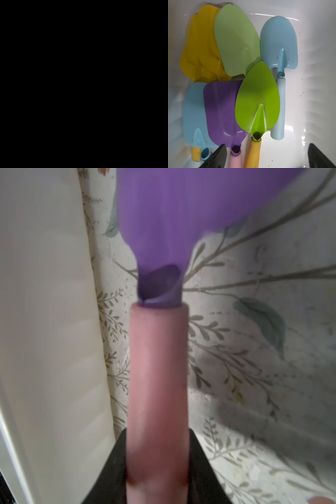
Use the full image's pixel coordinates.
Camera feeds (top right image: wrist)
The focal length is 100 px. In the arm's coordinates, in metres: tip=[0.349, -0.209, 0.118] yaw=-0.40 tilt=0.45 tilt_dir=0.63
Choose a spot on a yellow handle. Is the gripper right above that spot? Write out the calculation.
Yellow handle: pixel (252, 160)
Spot straight below the gripper: (257, 125)
Offset right in the image ≈ -0.008 m
Offset up in the image ≈ -0.056 m
Image right, in the arm's axes = (cos(yaw), sin(yaw)) = (cos(-0.40), sin(-0.40)) = (0.921, -0.389)
Image up, in the arm's axes = (-sin(yaw), cos(yaw)) = (0.389, 0.921)
Move = offset right * image right + offset up * image up = -0.008 * (0.921, -0.389) + (-0.056) * (0.389, 0.921) = (-0.029, -0.048) m
Goal = tip + move = (0.349, -0.209) + (-0.029, -0.048) = (0.320, -0.257) m
Distance to move = sqrt((-0.029)^2 + (-0.048)^2) = 0.056 m
Lined up (within 0.02 m)? 0.056 >= 0.02, so no
